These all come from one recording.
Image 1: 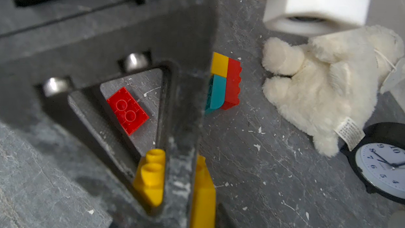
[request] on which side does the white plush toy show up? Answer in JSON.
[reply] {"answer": "right"}
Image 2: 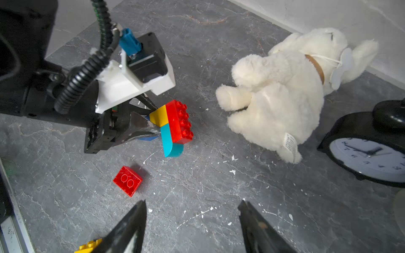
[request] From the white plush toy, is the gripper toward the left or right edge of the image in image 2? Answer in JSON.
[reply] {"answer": "left"}
